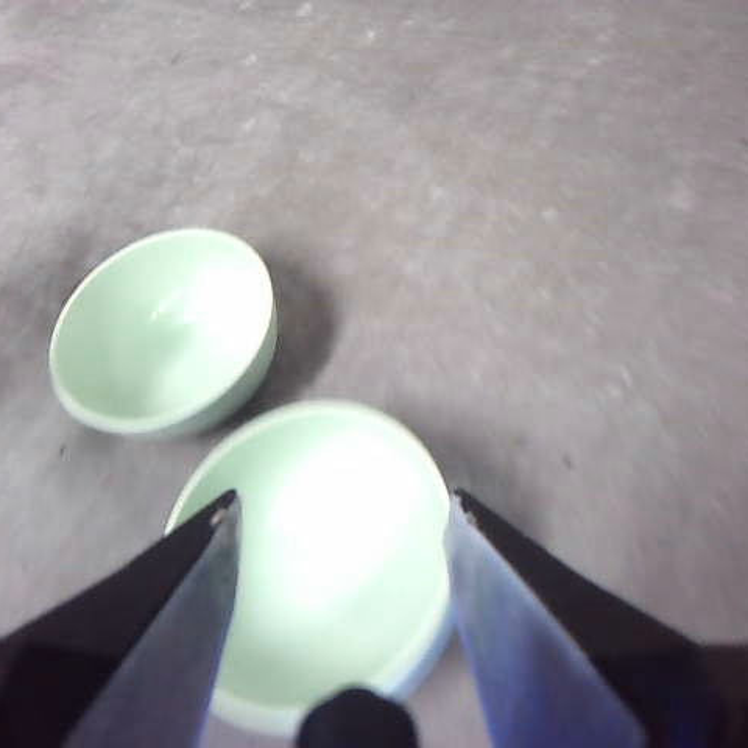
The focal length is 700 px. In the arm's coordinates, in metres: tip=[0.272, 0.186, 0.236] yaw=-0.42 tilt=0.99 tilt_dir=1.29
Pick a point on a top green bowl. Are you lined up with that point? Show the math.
Top green bowl: pixel (162, 346)
Going straight down, the gripper lands at: (446, 714)
Gap right in the image ~ -0.164 m
Gap up in the image ~ 0.216 m
Image right, in the arm's axes = (cos(yaw), sin(yaw)) = (cos(-0.42), sin(-0.42)) = (0.913, -0.408)
Image up, in the arm's axes = (-sin(yaw), cos(yaw)) = (0.408, 0.913)
Move = gap right * image right + gap up * image up = -0.164 * (0.913, -0.408) + 0.216 * (0.408, 0.913) = (-0.062, 0.264) m
New position = tip + move = (0.272, 0.186) + (-0.062, 0.264) = (0.210, 0.450) m
Distance to move = sqrt((-0.062)**2 + 0.264**2) = 0.271 m
Lined up (within 0.02 m)? 0.271 >= 0.02, so no
